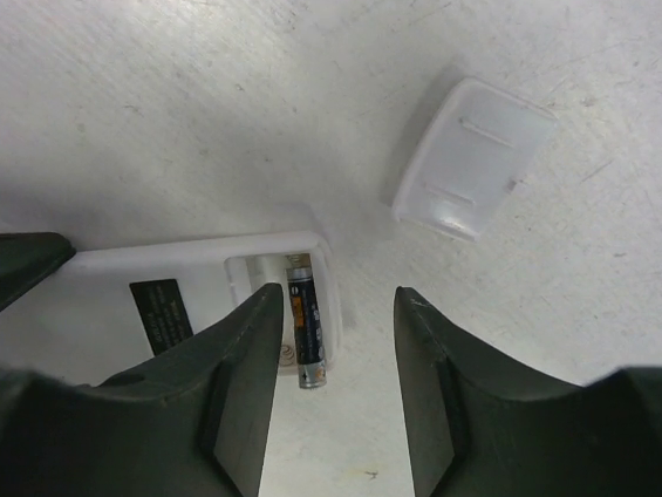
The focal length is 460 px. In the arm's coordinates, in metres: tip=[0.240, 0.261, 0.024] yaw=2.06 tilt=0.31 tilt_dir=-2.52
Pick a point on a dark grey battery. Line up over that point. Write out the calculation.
Dark grey battery: pixel (307, 327)
Spot straight below the gripper: (340, 257)
Gap right in the picture ≈ -0.010 m
Gap up in the picture ≈ -0.019 m
Picture right, in the arm's axes = (cos(yaw), sin(yaw)) = (cos(2.06), sin(2.06)) = (-0.470, 0.883)
Picture up, in the arm's axes = (-sin(yaw), cos(yaw)) = (-0.883, -0.470)
Move = gap right · picture right + gap up · picture up = -0.010 · (-0.470, 0.883) + (-0.019) · (-0.883, -0.470) = (0.021, 0.000) m
Target = tip + move = (0.240, 0.261) + (0.021, 0.000) = (0.261, 0.261) m
Length of the move = √(0.021² + 0.000²) = 0.021 m
Lined up before moving (within 0.02 m)? 0.021 ≥ 0.02, so no
